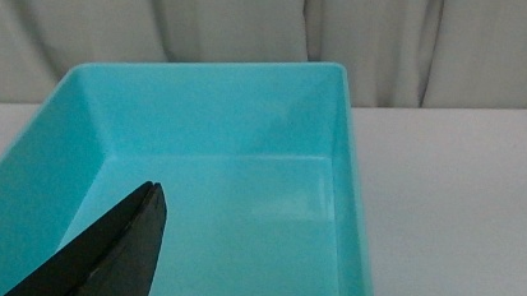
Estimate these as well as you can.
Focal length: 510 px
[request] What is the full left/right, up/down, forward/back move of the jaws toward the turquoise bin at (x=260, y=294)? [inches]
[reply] Getting the fingertips onto the turquoise bin at (x=260, y=294) requires moving 1.9 inches left, 9.8 inches down and 6.4 inches forward.
